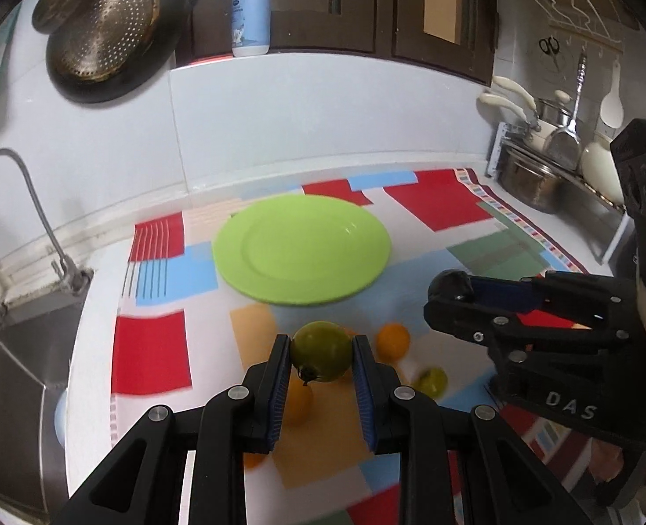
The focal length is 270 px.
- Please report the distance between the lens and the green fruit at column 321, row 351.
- 103 mm, roughly.
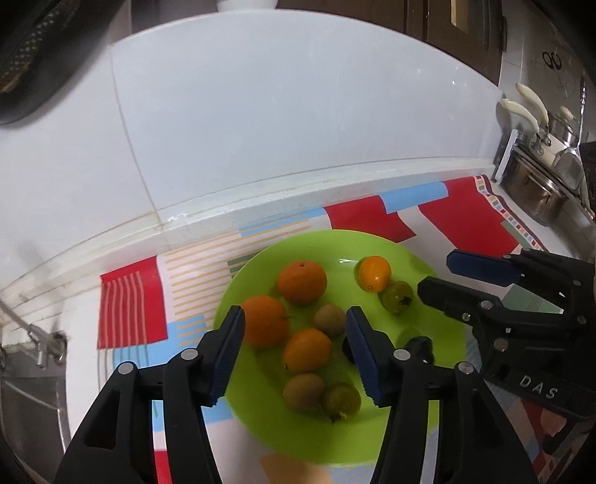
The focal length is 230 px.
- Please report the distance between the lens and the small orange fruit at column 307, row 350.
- 147 mm, roughly.
